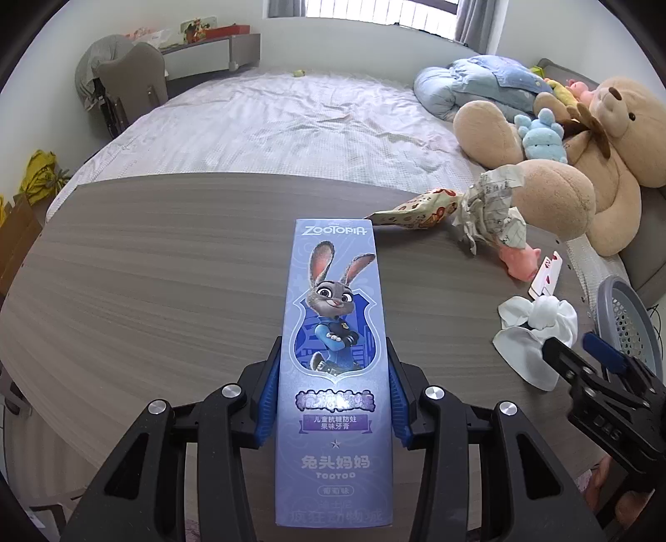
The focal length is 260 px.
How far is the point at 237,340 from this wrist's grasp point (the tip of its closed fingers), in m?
0.065

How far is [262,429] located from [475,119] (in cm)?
74.1

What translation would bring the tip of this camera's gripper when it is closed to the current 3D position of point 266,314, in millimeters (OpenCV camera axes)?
(-44, -11, 35)

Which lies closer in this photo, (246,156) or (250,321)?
(250,321)

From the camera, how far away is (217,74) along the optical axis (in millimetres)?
943

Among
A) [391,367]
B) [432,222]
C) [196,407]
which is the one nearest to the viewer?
[196,407]

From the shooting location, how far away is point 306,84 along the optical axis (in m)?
0.880

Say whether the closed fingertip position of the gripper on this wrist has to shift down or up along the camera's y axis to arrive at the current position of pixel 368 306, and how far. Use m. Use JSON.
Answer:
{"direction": "up", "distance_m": 0.023}

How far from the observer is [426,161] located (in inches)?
20.79

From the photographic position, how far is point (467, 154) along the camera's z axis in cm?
59.6

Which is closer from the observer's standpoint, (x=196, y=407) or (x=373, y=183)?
(x=196, y=407)

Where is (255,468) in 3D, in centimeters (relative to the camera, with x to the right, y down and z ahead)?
(-4.3, 10.5, 10.8)

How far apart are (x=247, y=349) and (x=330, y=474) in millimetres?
98

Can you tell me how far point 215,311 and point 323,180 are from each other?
0.174m

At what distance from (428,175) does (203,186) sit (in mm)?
440

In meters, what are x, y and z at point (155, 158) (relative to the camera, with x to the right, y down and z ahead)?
(-0.427, -0.288, 0.450)

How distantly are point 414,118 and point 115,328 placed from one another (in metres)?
0.971

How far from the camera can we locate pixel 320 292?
0.115m

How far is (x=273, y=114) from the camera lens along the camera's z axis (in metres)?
0.614

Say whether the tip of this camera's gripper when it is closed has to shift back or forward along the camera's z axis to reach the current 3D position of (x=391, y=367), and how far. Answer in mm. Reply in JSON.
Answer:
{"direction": "back", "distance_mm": 35}

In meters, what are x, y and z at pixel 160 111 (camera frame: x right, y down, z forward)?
(-0.699, -0.679, 0.683)

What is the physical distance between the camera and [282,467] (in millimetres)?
72

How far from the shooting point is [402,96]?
3.055 feet

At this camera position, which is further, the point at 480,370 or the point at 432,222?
the point at 432,222

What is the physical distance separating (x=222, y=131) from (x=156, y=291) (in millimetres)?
559

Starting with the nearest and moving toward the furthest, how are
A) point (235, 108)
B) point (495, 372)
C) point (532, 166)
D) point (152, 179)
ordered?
point (495, 372)
point (152, 179)
point (532, 166)
point (235, 108)

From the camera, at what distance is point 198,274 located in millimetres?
177
